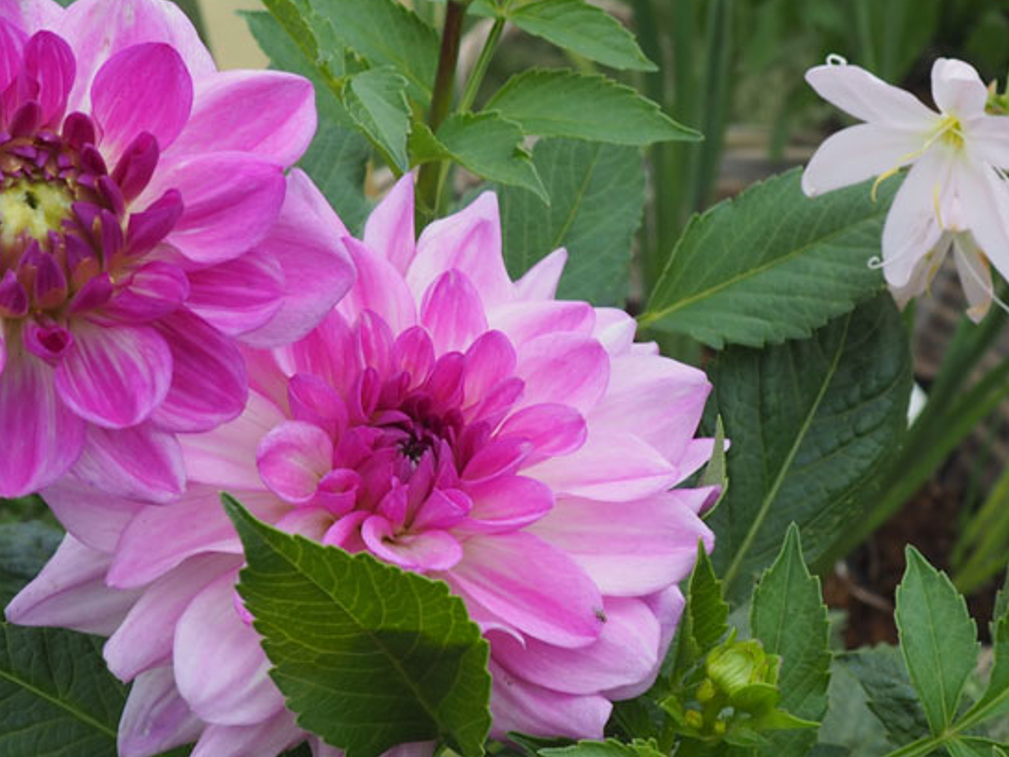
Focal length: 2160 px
For a 20 centimetres opening, is the pink dahlia flower at 415,489 narrow enough? Yes or no?
Answer:
yes
How wide does the hand have to open to take the green leaf at 806,437? (Unit: centimeters)
Answer:
A gripper closing on the green leaf at 806,437 needs an opening of about 4.3 centimetres.
Tell me how far into the scene the magenta center florets at 26,198 sits, measured from the camera. (Unit: centimeters)
Answer:
The magenta center florets at 26,198 lies at roughly 33.4 centimetres from the camera.
How do the yellow flower center at 30,210 and the thick plant stem at 441,106 compare, which is closer to the camera?
Answer:
Of the yellow flower center at 30,210 and the thick plant stem at 441,106, the shallower in depth is the yellow flower center.
